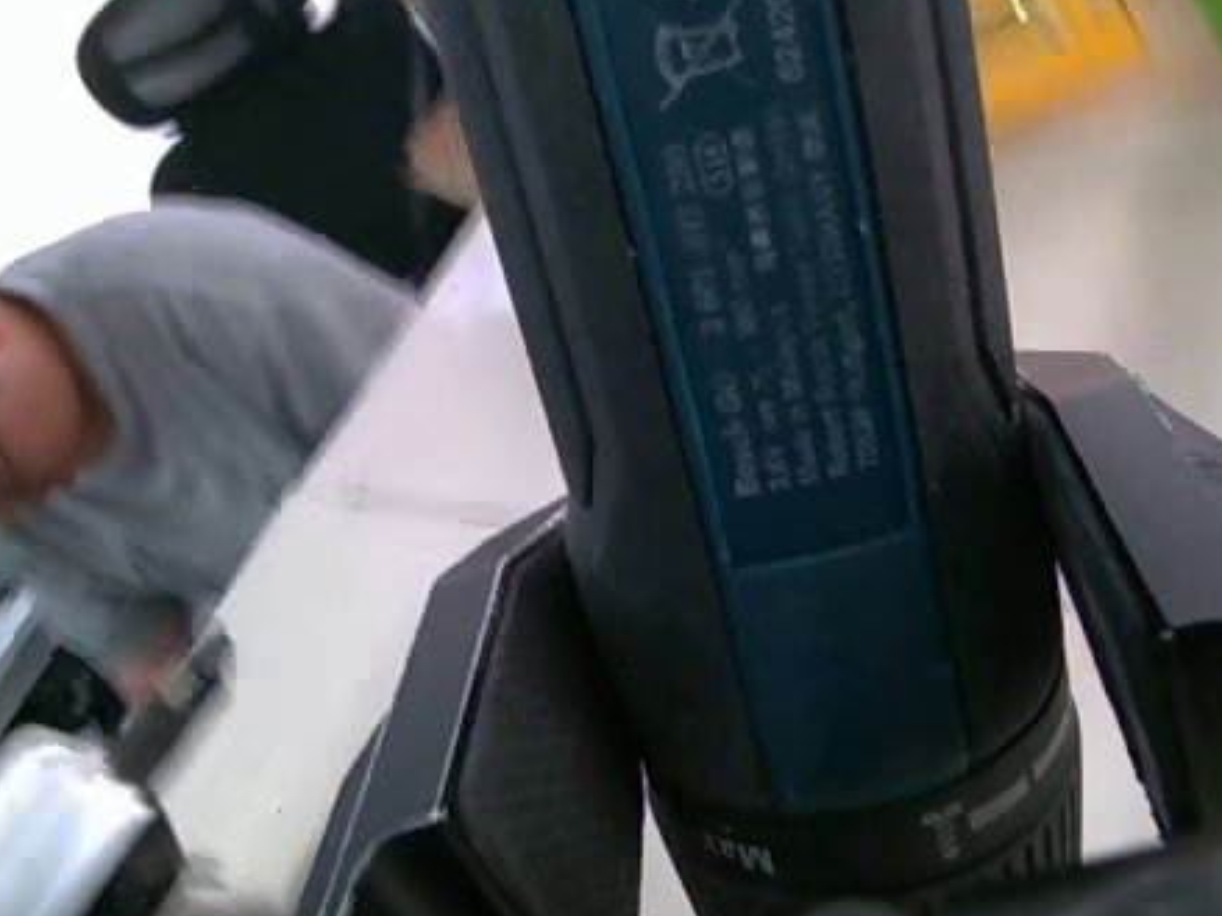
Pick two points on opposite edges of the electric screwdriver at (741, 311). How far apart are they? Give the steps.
Actual size ~ 3.0 cm
Opposite edges: (530, 350), (1001, 264)
Size in the image = sqrt((1001 - 530)**2 + (350 - 264)**2) = 479 px
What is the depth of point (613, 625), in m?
0.076
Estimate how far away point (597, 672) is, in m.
0.082
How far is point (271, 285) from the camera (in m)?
0.910
